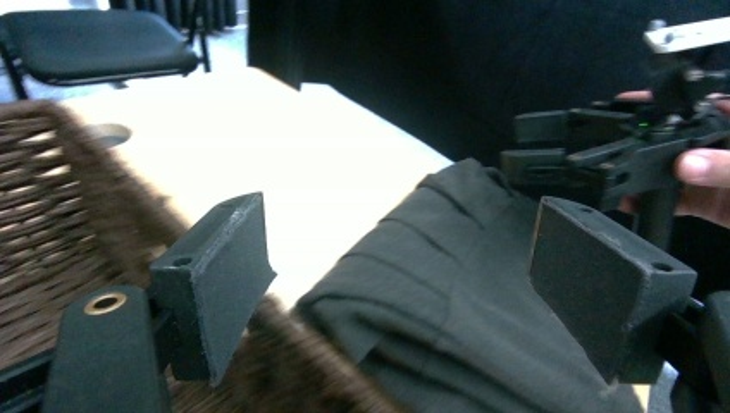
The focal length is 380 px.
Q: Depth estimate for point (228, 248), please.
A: Looks like 7.8 centimetres.
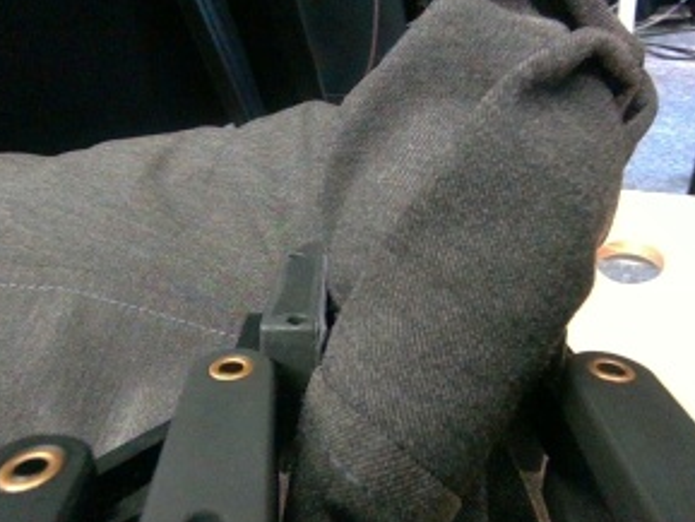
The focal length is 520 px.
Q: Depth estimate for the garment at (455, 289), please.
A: Looks like 6.7 centimetres.
